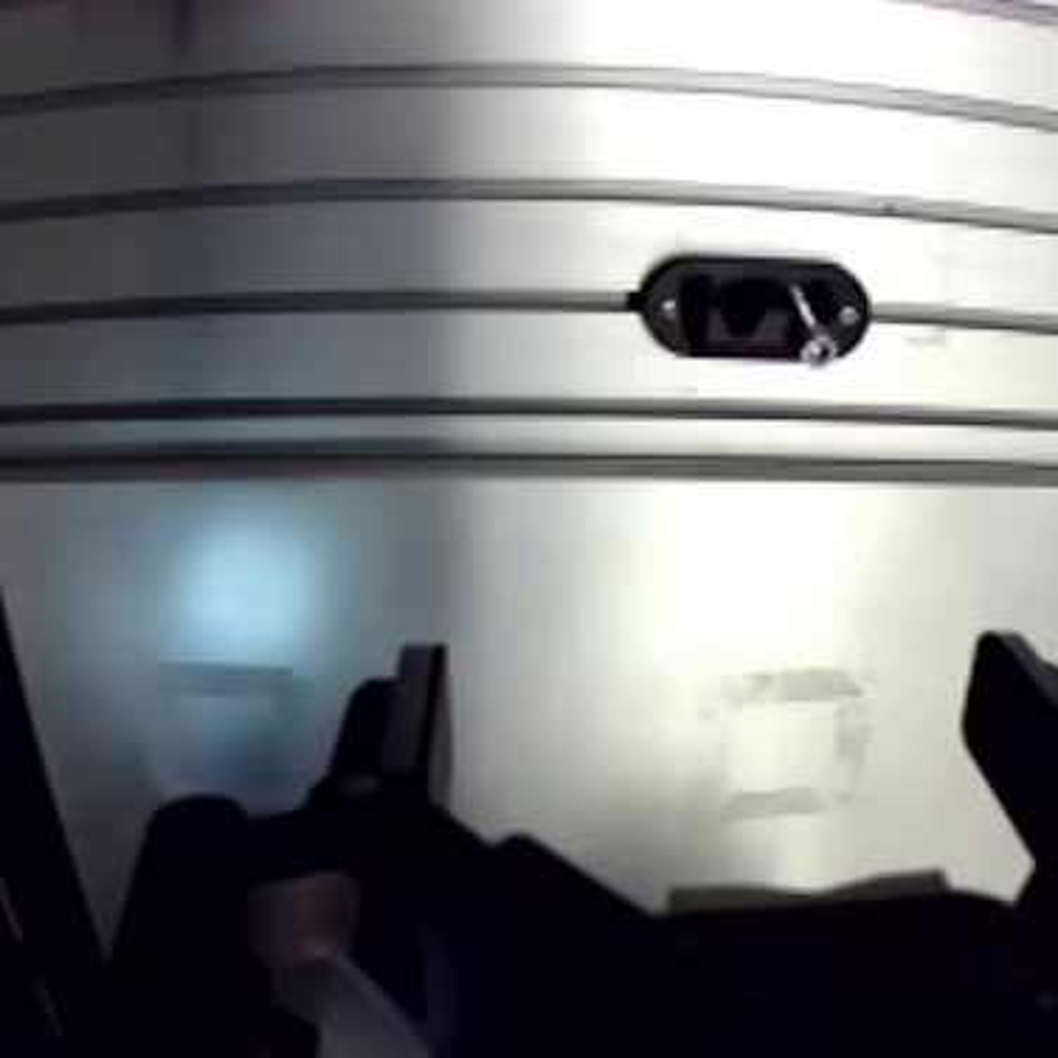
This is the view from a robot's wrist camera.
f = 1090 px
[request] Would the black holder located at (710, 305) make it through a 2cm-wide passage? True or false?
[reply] False.
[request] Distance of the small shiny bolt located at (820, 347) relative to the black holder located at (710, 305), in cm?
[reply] 5.3cm.
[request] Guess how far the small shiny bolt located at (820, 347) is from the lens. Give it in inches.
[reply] 18.1in.
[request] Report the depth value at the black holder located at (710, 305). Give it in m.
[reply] 0.456m.
